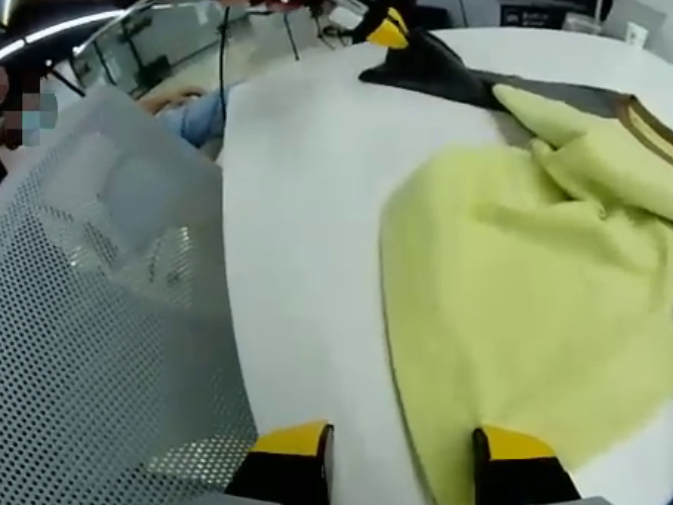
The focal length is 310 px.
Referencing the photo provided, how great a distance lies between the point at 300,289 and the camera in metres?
0.172

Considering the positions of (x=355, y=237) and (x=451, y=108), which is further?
(x=451, y=108)

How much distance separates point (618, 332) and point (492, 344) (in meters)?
0.071

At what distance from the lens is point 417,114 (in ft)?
0.861

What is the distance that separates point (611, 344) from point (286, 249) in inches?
7.46

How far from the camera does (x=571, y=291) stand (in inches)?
4.93

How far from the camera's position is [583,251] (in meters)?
0.136

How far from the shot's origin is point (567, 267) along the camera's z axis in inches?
5.27

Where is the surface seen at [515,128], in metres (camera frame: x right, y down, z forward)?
(0.148, -0.113, 0.224)

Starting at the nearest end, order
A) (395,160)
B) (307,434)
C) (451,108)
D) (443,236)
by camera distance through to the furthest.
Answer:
(307,434) → (443,236) → (395,160) → (451,108)

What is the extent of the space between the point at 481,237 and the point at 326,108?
22.8cm

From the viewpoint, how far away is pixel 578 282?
127mm

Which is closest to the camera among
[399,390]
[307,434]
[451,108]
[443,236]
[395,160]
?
[307,434]

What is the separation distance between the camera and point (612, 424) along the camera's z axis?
0.264 ft

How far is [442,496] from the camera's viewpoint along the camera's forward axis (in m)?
0.090

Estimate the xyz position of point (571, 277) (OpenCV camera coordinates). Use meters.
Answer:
(0.121, 0.011, 0.130)

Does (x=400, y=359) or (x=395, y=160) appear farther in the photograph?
(x=395, y=160)

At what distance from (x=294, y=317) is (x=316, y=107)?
24.9 centimetres

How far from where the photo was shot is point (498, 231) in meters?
0.159

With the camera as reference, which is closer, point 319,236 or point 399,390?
point 399,390

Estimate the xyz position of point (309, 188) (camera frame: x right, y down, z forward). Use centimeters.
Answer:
(-2.1, -4.6, 22.6)

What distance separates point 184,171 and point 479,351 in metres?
0.266

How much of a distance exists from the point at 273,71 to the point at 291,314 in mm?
471
